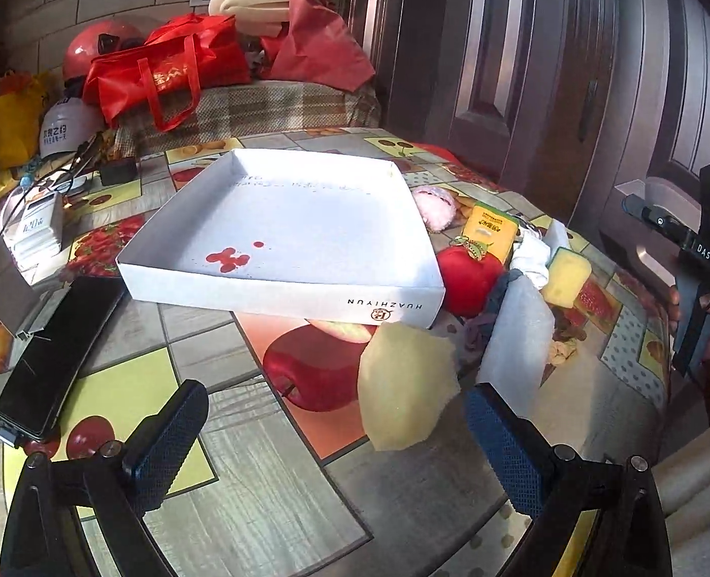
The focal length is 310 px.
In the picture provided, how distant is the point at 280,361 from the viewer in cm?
19.9

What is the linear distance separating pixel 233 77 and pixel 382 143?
1.397ft

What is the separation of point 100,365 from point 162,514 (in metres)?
0.117

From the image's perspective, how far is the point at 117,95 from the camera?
45.2 cm

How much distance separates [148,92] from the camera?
1.588 ft

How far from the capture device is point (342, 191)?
0.425 metres

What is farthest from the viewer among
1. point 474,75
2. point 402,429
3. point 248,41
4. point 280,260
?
point 474,75

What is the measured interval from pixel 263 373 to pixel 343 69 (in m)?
0.825

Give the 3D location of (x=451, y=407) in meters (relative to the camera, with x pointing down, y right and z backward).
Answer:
(0.077, 0.065, -0.190)

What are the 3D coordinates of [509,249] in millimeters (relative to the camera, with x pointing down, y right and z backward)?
(-42, 159, -294)

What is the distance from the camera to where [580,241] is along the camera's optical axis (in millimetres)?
441

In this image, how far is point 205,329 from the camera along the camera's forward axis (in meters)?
0.209

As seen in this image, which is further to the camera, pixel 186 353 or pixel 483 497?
pixel 186 353

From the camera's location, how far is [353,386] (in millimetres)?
193

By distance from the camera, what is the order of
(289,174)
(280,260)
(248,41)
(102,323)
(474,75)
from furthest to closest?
1. (474,75)
2. (248,41)
3. (289,174)
4. (280,260)
5. (102,323)

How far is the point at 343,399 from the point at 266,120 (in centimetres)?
77.8

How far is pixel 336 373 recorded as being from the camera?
0.656 ft

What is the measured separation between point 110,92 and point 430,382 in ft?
2.706

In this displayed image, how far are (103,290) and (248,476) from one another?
202 mm

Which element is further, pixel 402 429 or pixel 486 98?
pixel 486 98

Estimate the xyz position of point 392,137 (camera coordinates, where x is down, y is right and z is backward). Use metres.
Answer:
(-0.379, 0.098, -0.724)

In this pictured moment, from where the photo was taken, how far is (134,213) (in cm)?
33.1

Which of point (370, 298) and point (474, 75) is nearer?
point (370, 298)
